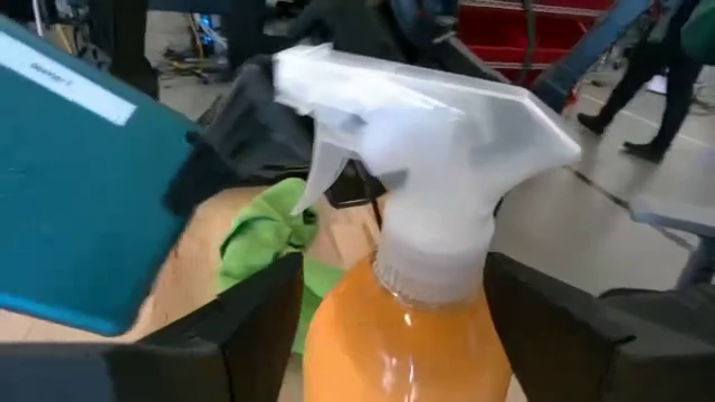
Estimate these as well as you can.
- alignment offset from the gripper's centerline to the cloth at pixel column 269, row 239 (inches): 3.9 to the left / 3.8 down
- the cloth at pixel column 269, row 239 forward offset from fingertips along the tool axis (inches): 8.8
